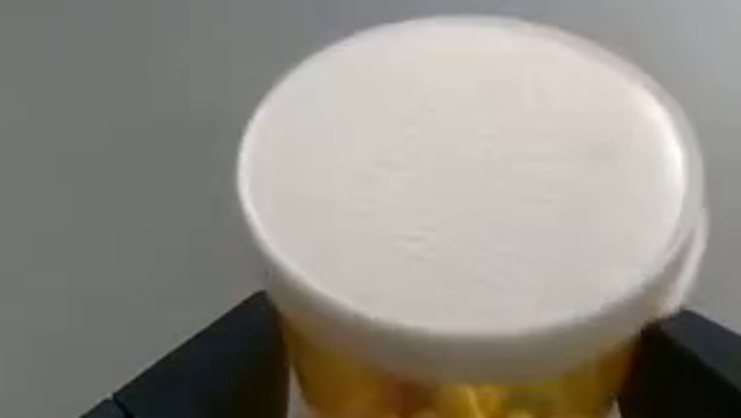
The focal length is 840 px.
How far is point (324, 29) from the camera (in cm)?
21.7
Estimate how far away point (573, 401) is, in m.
0.08
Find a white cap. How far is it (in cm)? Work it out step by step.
Location: (473, 170)
Endpoints: (242, 200), (701, 200)
Size in pixels = 701 − 242 = 459 px
Physical size ≈ 4.1 cm
Depth = focal length × physical size / size in pixels = 840 × 4.1 / 459 = 7.5 cm
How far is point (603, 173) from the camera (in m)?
0.07
